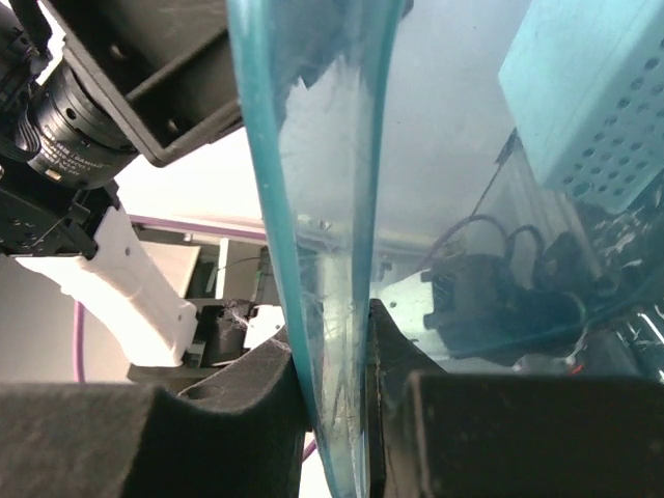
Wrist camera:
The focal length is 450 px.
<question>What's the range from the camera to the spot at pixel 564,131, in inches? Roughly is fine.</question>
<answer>13</answer>
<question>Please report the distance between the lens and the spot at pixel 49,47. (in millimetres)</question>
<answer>239</answer>
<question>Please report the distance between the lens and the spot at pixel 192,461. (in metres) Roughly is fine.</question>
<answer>0.04</answer>
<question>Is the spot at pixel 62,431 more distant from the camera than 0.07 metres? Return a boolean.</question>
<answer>False</answer>
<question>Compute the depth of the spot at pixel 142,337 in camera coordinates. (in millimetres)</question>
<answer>423</answer>
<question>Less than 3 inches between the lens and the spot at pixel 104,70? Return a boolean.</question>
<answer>False</answer>
